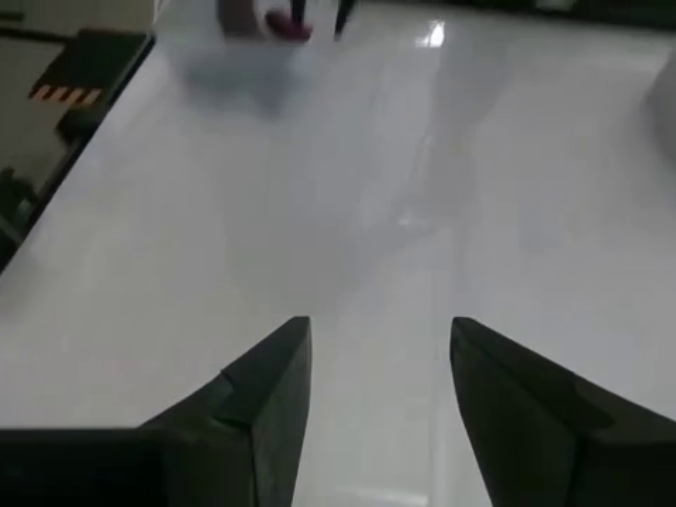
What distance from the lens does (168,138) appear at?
0.376 meters

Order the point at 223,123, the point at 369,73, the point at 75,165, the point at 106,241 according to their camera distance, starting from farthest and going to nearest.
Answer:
the point at 369,73 → the point at 223,123 → the point at 75,165 → the point at 106,241

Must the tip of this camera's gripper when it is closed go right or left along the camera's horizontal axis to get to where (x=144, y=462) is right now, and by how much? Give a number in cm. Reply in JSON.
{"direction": "left", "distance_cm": 2.5}

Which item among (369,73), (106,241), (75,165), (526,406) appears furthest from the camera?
(369,73)

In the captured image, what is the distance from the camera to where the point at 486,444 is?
8.5 centimetres

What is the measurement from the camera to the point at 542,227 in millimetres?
346

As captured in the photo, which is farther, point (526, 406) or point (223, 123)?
point (223, 123)

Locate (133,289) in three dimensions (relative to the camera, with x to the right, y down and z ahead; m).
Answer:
(-0.133, 0.023, 0.294)

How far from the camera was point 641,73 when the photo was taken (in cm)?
47.5

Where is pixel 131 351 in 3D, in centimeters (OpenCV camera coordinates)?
(-12.3, 5.8, 27.1)

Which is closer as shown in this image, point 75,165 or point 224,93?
point 75,165

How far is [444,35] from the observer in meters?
0.495

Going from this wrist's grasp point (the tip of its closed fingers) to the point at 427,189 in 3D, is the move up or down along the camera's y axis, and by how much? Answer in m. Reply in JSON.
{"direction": "up", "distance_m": 0.070}

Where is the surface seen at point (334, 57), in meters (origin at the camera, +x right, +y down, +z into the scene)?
(-0.004, -0.198, 0.458)

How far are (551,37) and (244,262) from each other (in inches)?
17.20

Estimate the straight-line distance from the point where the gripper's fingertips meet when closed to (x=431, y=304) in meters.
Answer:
0.200

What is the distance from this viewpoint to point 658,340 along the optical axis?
29.7 cm

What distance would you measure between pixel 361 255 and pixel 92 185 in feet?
0.688

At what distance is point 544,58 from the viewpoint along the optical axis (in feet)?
1.578

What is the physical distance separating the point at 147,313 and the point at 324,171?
0.171 metres

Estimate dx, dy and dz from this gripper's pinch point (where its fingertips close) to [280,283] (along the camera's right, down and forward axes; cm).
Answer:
(-4.9, 0.1, 19.5)

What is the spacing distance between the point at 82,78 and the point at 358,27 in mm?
1662

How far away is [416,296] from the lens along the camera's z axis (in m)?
0.305

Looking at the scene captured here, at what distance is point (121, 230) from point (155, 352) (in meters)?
0.100

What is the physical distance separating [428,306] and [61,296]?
9.32 inches

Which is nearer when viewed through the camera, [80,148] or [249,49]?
[80,148]

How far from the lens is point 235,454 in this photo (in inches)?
2.12
